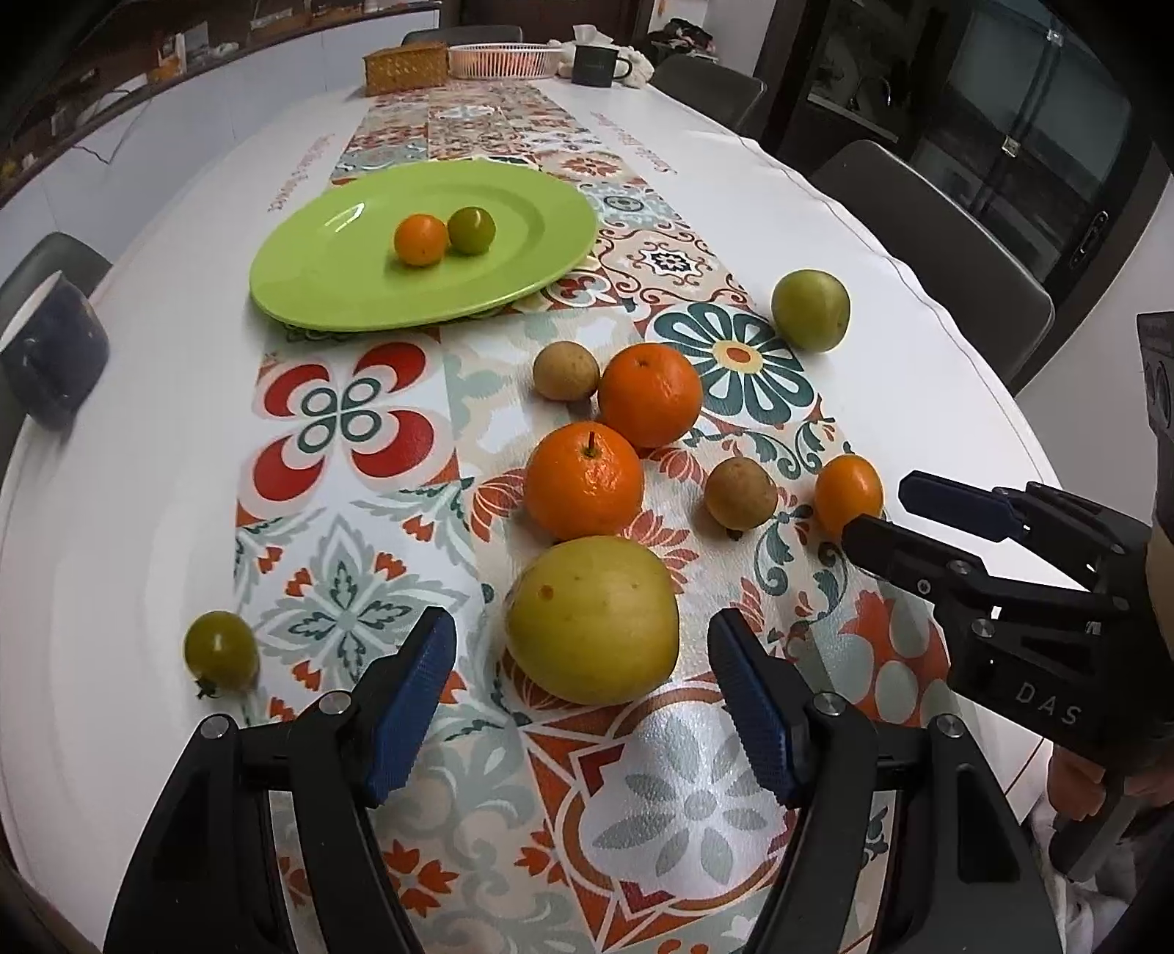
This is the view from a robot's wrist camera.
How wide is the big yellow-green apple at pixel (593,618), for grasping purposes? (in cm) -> 4.5 centimetres
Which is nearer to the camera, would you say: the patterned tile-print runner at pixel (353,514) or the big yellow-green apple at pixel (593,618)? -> the big yellow-green apple
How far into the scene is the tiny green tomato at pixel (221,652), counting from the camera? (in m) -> 0.103 metres
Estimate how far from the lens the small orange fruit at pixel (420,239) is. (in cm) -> 20.2 centimetres
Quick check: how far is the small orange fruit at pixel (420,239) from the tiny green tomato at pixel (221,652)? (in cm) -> 21.4 centimetres
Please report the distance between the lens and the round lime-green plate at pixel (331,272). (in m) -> 0.213 metres
